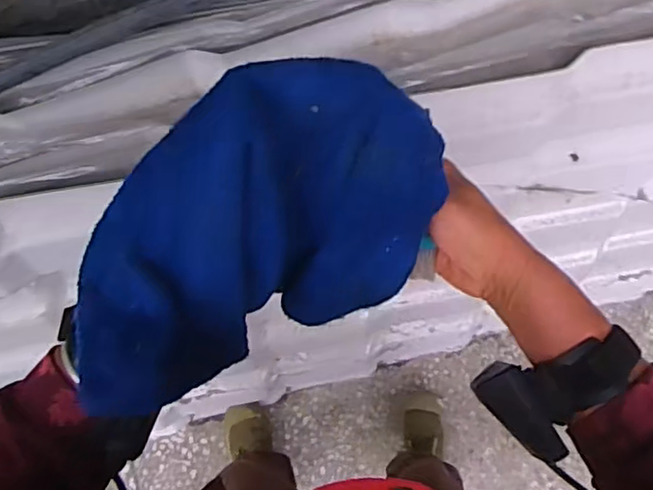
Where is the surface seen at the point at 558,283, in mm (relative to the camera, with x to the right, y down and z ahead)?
(147, 24, 396)

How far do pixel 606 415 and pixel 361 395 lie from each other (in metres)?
1.025

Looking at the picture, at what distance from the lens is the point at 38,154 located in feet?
2.086

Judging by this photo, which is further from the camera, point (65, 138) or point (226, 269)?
point (65, 138)

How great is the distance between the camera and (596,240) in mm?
1119

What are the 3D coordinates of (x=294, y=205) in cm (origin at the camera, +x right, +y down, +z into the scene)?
(-1.8, -2.3, 35.4)

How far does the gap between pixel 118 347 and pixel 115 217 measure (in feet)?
0.234

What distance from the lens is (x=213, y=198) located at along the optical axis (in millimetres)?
319

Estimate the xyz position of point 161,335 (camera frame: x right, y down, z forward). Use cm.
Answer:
(-9.0, 4.9, 34.0)

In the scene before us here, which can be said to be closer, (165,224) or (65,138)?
(165,224)

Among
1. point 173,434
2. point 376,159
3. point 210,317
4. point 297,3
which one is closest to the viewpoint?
point 376,159

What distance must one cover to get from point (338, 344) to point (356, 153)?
3.098 ft

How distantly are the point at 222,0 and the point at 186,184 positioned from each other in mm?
342

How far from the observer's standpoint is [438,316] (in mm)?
1244

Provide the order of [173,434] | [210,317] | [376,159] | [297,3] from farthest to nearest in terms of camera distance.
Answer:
1. [173,434]
2. [297,3]
3. [210,317]
4. [376,159]

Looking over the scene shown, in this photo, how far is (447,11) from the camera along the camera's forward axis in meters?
0.663

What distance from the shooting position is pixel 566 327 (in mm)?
397

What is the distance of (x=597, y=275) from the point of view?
128.0 cm

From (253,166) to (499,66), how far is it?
17.45 inches

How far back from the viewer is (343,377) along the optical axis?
1.352 m

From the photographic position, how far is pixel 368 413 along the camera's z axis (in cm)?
138.9

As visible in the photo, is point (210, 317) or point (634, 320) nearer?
point (210, 317)
